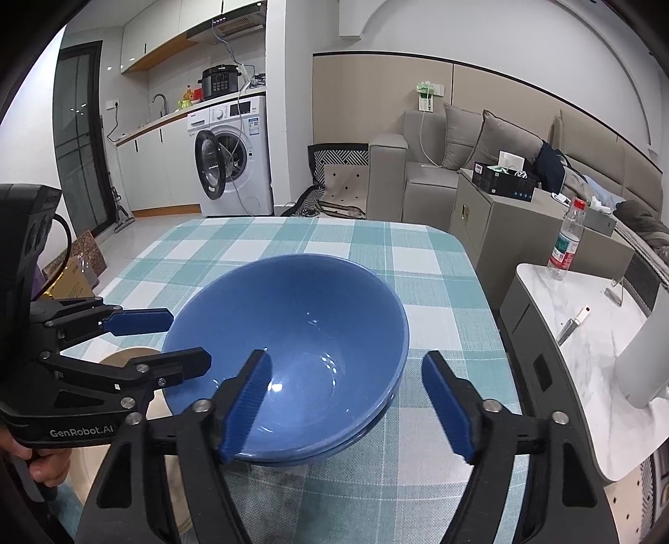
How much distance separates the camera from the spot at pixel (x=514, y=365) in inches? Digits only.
20.2
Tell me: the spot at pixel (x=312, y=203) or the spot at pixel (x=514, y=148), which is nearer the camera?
spot at pixel (x=514, y=148)
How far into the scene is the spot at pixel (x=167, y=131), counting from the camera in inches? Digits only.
52.8
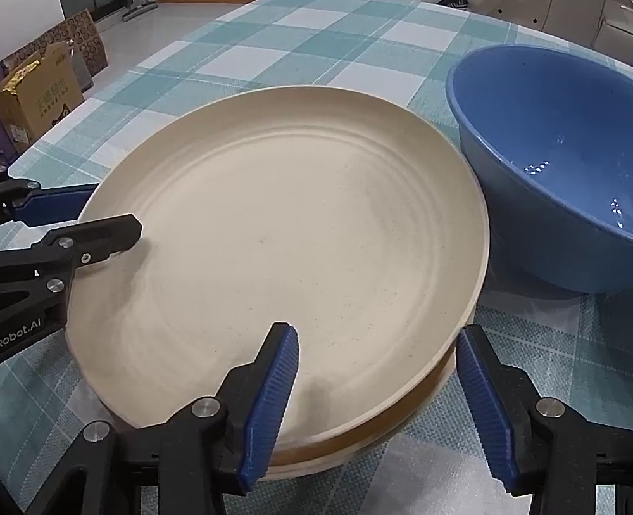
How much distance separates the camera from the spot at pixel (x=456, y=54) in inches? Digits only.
14.1
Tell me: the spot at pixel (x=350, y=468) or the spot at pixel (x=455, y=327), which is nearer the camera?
spot at pixel (x=455, y=327)
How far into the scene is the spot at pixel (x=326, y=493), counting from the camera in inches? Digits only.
5.4
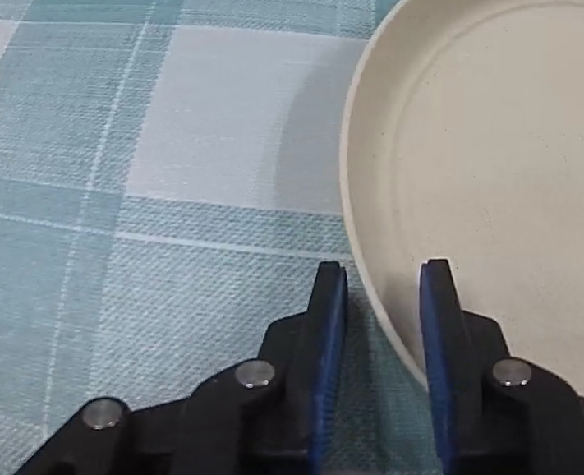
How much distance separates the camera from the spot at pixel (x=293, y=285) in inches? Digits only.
5.4
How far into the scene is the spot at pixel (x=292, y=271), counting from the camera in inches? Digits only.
5.5
